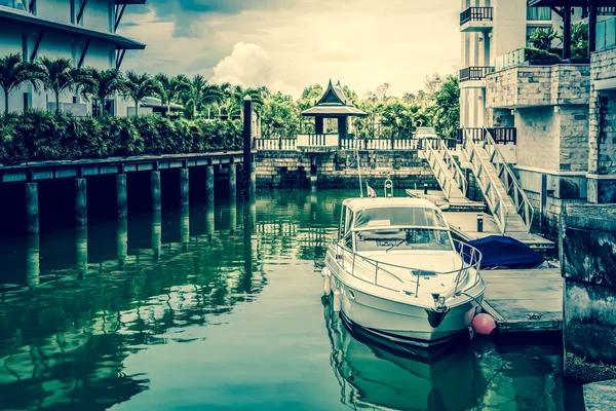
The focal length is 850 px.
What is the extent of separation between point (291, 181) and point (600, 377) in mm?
45571

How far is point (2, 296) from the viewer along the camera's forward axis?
2266 centimetres

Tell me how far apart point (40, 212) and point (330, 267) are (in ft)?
77.2

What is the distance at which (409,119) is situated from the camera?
7019cm

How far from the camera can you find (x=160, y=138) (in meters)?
43.5

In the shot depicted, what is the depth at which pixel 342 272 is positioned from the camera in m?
18.4

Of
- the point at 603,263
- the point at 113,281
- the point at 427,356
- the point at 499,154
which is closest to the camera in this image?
the point at 603,263

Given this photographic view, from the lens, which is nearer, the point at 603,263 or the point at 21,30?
the point at 603,263

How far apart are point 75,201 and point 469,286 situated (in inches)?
900

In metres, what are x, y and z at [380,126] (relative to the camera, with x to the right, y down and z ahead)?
(6.24, -6.78, 73.62)

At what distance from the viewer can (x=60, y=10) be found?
162ft

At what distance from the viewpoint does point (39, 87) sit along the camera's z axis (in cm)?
4216

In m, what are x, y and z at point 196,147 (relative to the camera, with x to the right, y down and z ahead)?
(-6.27, -3.27, 48.06)

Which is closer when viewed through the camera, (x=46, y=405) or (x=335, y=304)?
(x=46, y=405)

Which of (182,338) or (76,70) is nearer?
(182,338)

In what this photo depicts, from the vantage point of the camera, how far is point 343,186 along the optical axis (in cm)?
5897

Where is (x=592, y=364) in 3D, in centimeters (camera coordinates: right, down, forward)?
(476, 265, 1426)

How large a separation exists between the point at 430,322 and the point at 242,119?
140ft

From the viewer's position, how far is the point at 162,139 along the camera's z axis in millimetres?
43750

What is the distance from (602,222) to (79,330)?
1141 cm

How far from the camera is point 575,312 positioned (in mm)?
14273

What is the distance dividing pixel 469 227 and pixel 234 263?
8.33m

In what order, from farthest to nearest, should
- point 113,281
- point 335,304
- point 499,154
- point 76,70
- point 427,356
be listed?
point 76,70
point 499,154
point 113,281
point 335,304
point 427,356
